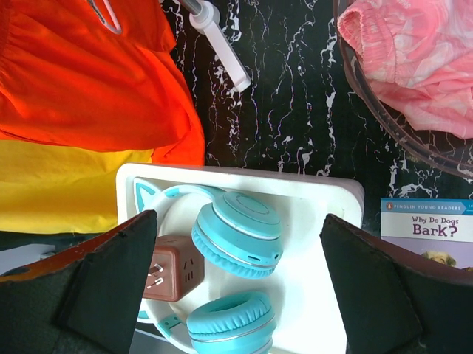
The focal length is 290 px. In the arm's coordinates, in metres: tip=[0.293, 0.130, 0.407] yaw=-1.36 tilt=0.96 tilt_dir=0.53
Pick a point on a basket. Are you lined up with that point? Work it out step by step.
Basket: at (366, 92)
Spot straight below the gripper: (301, 202)
Gap right in the picture ≈ 0.060 m
Gap up in the picture ≈ 0.144 m
Picture right, in the arm's axes = (cos(yaw), sin(yaw)) = (cos(-1.36), sin(-1.36)) = (0.209, -0.978)
Picture up, in the arm's axes = (-sin(yaw), cos(yaw)) = (0.978, 0.209)
Move = gap right * picture right + gap up * picture up = 0.060 * (0.209, -0.978) + 0.144 * (0.978, 0.209) = (0.153, -0.029) m
Goal = tip + move = (0.293, 0.130) + (0.153, -0.029) = (0.446, 0.101) m
Distance to move = sqrt(0.153^2 + (-0.029)^2) = 0.156 m
Lined up (within 0.02 m)? 0.156 >= 0.02, so no
